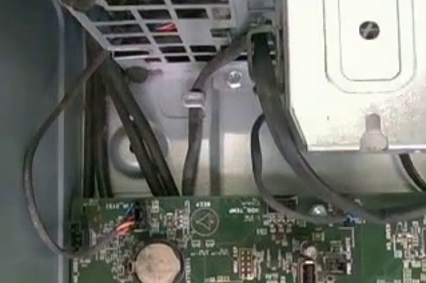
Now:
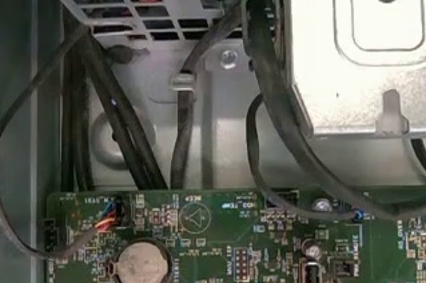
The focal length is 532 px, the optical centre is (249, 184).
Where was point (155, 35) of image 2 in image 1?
[169, 58]
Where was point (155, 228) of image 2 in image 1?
[169, 231]
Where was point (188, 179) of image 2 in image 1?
[199, 186]
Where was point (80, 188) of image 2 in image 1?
[101, 195]
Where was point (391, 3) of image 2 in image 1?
[373, 40]
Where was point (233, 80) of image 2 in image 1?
[238, 98]
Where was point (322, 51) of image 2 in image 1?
[315, 80]
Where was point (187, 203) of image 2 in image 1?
[198, 208]
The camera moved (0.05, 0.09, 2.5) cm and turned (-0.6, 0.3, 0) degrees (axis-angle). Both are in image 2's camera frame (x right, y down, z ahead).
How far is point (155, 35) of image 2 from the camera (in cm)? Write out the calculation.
In image 1: (169, 58)
Lens distortion: small
Without the rotation = (169, 58) rotated by (0.6, -0.3, 0) degrees = (166, 52)
Parallax in y = 52 - 35 = 17 px
Pixels from centre = 52 - 184 = -132 px
Depth = (focal length * move down - pixels from centre * move ahead) / parallax = (532 * 0.09 - (-132) * 2.5) / 17 = (47.88 - (-330)) / 17 = 377.88 / 17 = 22.2 cm
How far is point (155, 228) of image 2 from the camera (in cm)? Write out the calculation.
In image 1: (169, 231)
Lens distortion: small
Without the rotation = (169, 231) rotated by (0.6, -0.3, 0) degrees = (166, 225)
Parallax in x = 166 - 155 = 11 px
Pixels from centre = 166 - 249 = -83 px
Depth = (focal length * move right - pixels from centre * move ahead) / parallax = (532 * 0.05 - (-83) * 2.5) / 11 = (26.6 - (-207.5)) / 11 = 234.1 / 11 = 21.3 cm
